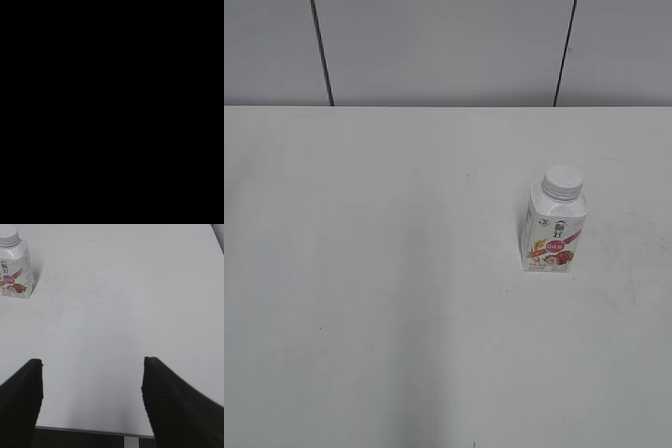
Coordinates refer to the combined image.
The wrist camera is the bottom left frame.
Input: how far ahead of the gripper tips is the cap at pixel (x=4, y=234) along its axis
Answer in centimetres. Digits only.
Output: 29
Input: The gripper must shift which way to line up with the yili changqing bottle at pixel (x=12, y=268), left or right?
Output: left
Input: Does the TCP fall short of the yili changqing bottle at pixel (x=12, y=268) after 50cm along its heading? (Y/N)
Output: N
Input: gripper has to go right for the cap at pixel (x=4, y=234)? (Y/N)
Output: N
